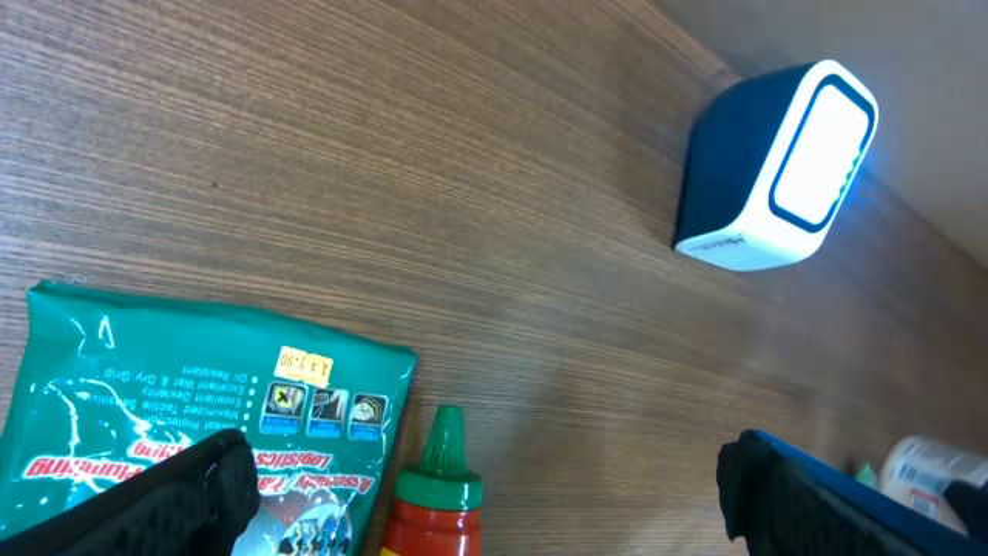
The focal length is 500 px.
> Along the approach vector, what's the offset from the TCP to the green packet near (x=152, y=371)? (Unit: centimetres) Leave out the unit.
7
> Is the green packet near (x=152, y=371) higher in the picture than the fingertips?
yes
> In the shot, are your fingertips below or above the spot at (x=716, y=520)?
above
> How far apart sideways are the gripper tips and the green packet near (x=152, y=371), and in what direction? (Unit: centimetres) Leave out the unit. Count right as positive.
-12
